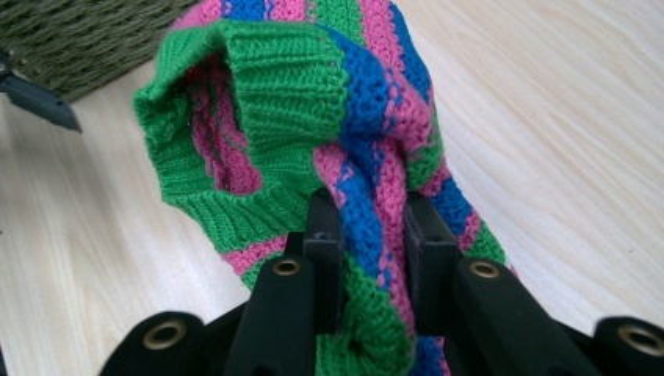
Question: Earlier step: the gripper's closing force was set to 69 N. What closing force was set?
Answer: 69 N

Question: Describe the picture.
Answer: A black gripper holds a green, pink and blue striped knitted item above a pale wood-grain surface, with a woven olive-green object at the top left.

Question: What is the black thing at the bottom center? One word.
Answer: Gripper

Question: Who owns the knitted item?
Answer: The photo can't show who owns it.

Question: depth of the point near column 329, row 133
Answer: The point near column 329, row 133 sits about 85 mm away.

